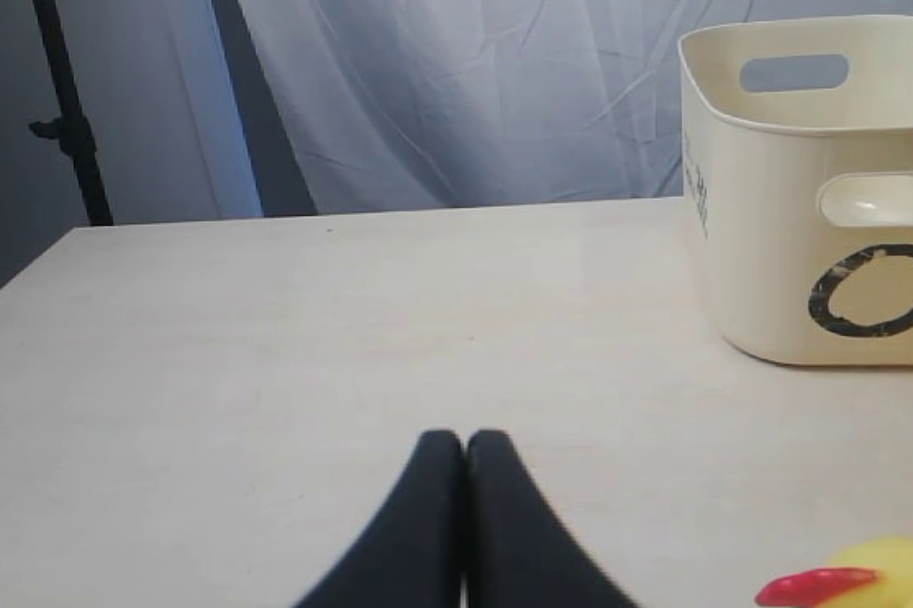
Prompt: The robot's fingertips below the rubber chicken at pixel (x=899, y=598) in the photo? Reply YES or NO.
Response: NO.

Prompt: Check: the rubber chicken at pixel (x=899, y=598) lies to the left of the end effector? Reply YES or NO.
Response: NO.

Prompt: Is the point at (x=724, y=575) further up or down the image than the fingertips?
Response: Down.

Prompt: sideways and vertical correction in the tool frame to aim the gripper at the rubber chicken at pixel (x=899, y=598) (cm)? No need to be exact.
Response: 14 cm to the right, 12 cm down.

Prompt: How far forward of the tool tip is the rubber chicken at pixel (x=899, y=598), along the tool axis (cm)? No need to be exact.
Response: Approximately 11 cm.

